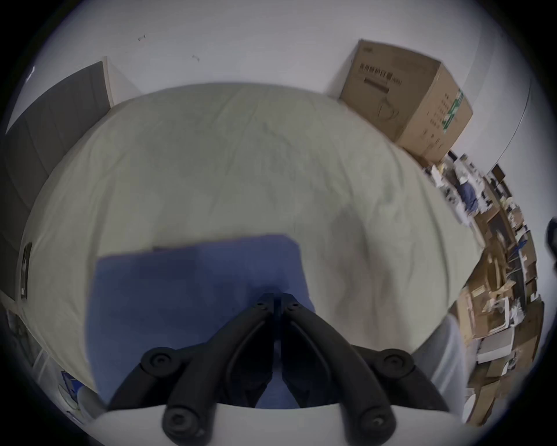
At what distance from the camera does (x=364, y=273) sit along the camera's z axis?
0.196 meters

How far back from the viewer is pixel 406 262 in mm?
218

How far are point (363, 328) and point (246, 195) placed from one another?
23.4 cm

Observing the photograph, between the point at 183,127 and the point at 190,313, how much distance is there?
0.401 m

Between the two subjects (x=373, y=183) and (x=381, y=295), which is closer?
(x=381, y=295)

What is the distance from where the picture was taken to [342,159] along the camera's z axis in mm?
340

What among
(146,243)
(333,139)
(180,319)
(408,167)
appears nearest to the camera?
(180,319)

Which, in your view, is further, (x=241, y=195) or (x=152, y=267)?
(x=241, y=195)

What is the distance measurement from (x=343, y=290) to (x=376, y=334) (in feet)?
0.256

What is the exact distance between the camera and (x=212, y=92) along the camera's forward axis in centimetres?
50.4

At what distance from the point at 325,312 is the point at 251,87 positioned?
89.4 cm

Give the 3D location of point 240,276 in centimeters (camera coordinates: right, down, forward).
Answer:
(-3.9, 5.4, 15.8)

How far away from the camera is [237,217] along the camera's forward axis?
0.207 metres

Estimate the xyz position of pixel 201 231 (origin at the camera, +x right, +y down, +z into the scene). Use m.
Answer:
(-0.094, 0.010, 0.187)

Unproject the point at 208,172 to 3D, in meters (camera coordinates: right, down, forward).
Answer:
(-0.113, -0.082, 0.242)

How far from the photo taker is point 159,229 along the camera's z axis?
175 millimetres

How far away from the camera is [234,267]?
0.532 feet

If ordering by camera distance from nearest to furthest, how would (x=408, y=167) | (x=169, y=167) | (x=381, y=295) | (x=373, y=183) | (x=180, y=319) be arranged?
1. (x=180, y=319)
2. (x=381, y=295)
3. (x=169, y=167)
4. (x=373, y=183)
5. (x=408, y=167)

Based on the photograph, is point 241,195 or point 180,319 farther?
point 241,195

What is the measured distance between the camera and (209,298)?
0.465 feet

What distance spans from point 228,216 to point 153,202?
0.394 feet

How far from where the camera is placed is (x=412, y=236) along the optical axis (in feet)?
0.837

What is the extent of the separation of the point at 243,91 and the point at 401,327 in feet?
2.854
